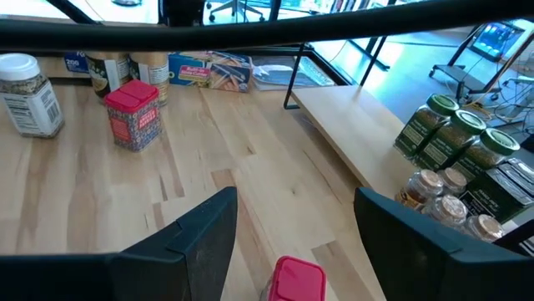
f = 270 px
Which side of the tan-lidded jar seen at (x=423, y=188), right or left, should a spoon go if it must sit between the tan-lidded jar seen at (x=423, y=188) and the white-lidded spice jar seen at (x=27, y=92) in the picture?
Left
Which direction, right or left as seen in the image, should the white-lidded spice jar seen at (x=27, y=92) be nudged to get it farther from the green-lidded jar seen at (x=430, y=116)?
Left
